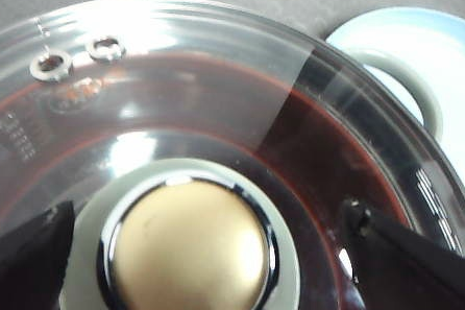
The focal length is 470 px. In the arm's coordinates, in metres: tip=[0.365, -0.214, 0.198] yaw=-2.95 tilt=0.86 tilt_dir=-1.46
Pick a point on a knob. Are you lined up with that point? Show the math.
Knob: at (192, 259)
Spot straight below the gripper: (207, 214)
Offset right in the picture ≈ -0.005 m
Offset up in the picture ≈ -0.014 m
Picture right, in the arm's axes = (cos(yaw), sin(yaw)) = (cos(-2.95), sin(-2.95)) = (-0.982, -0.190)
Picture up, in the arm's axes = (-sin(yaw), cos(yaw)) = (0.190, -0.982)
Move = offset right * picture right + offset up * picture up = -0.005 * (-0.982, -0.190) + (-0.014) * (0.190, -0.982) = (0.002, 0.015) m
New position = tip + move = (0.365, -0.214) + (0.002, 0.015) = (0.367, -0.199) m
Distance to move = sqrt(0.002^2 + 0.015^2) = 0.015 m
Lined up (within 0.02 m)? 0.015 < 0.02, so yes
